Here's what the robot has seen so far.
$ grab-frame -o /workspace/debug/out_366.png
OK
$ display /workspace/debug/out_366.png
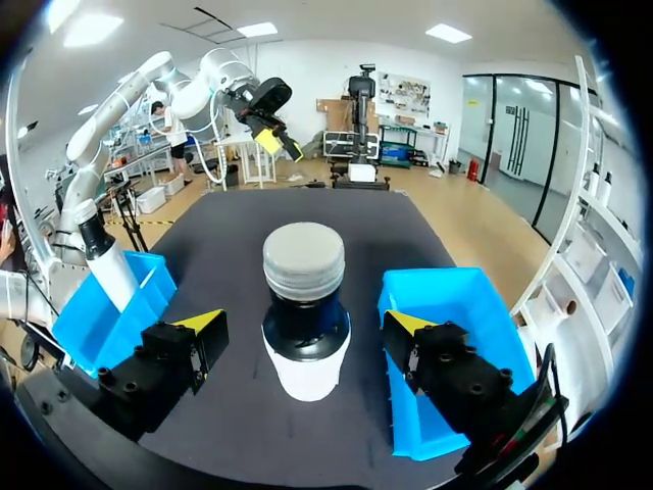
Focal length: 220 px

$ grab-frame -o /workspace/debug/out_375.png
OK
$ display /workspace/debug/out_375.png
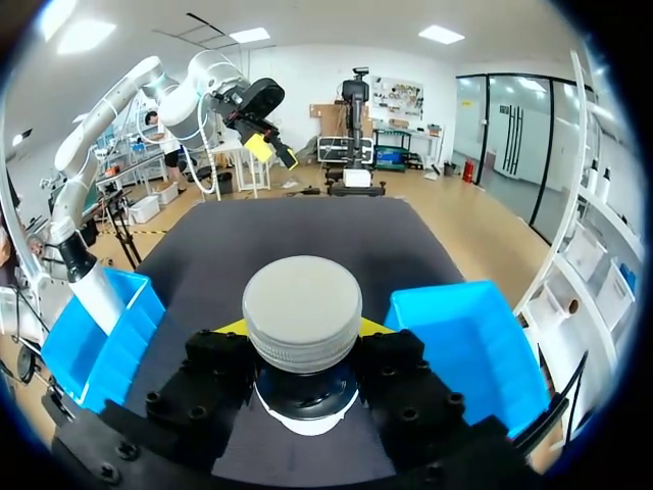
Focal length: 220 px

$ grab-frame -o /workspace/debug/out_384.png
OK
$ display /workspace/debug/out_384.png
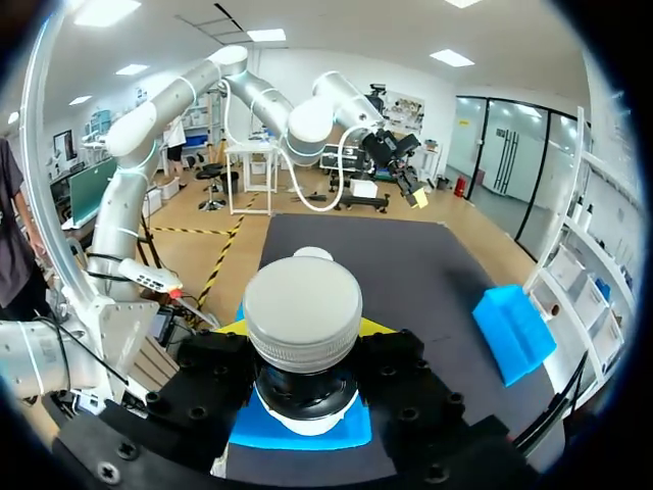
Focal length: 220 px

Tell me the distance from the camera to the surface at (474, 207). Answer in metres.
3.32 m
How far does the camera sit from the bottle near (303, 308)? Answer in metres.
0.07 m
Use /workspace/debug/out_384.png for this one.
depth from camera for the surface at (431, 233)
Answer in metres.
0.69 m
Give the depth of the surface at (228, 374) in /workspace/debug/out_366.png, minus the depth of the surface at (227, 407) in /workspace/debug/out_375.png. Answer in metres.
0.16 m
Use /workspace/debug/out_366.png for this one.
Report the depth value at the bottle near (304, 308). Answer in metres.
0.10 m
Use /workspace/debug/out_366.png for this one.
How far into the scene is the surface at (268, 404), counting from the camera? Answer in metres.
0.19 m
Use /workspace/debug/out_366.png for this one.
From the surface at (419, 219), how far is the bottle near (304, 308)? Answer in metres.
0.51 m
